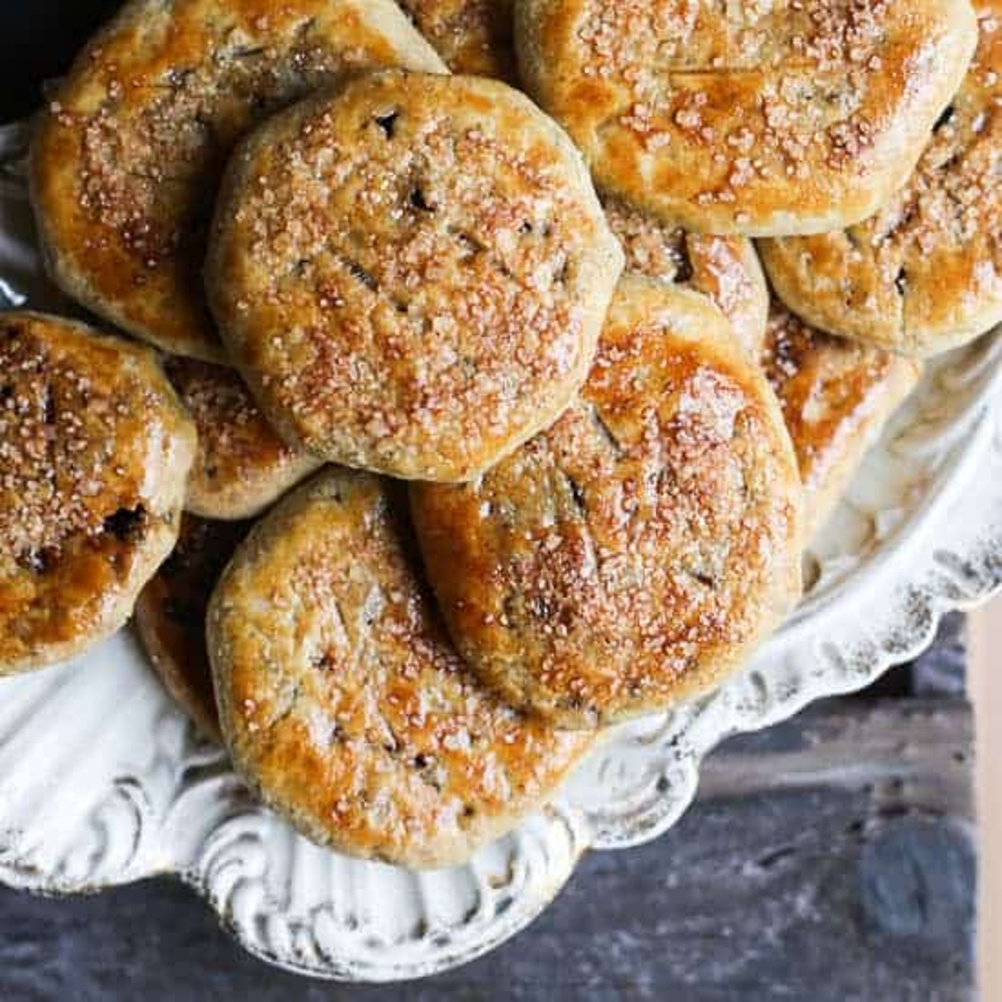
The depth at the round pastry at column 627, row 527 is 42.7 centimetres.
The estimated width of the round pastry at column 627, row 527 is 7.8 centimetres.
